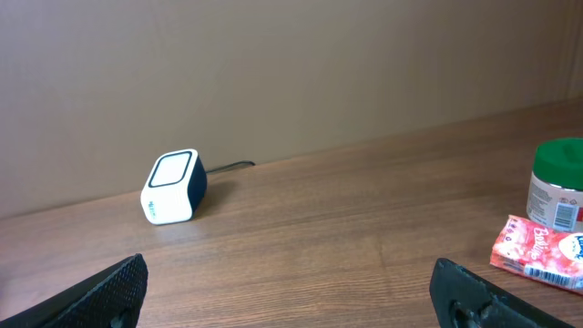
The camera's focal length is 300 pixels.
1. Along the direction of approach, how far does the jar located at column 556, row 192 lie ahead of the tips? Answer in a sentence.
Along where the gripper points, the separation between its tips and the jar located at column 556, row 192 is 17.2 cm.
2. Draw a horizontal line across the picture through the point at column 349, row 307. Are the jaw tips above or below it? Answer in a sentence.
In the picture, the jaw tips are above the point at column 349, row 307.
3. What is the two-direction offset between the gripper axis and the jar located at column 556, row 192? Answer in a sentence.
The sideways and vertical offset from the gripper's axis to the jar located at column 556, row 192 is 25.3 cm right and 7.0 cm down.
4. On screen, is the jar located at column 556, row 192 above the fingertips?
Yes.
